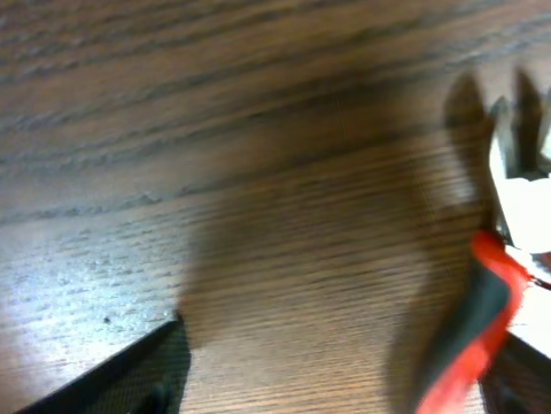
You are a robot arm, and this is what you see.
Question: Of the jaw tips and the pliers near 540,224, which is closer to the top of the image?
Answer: the pliers near 540,224

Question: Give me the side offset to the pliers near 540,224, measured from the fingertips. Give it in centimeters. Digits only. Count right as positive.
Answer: 4.1

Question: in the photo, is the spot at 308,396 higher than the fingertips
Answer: no

